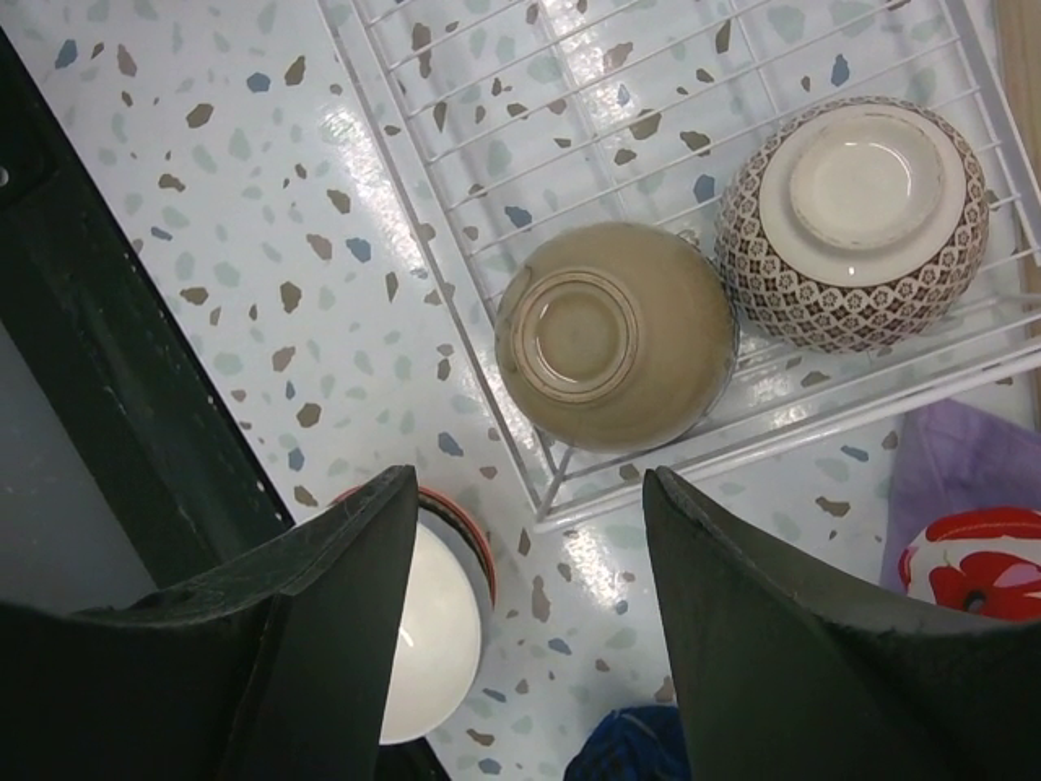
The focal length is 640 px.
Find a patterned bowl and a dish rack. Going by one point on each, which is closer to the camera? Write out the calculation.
Patterned bowl: pixel (851, 226), depth: about 24.4 cm
Dish rack: pixel (526, 121), depth: about 37.2 cm
Comparison: 24.4 < 37.2
Answer: patterned bowl
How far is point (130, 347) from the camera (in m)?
0.431
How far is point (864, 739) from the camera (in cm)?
5.6
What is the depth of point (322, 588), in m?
0.084
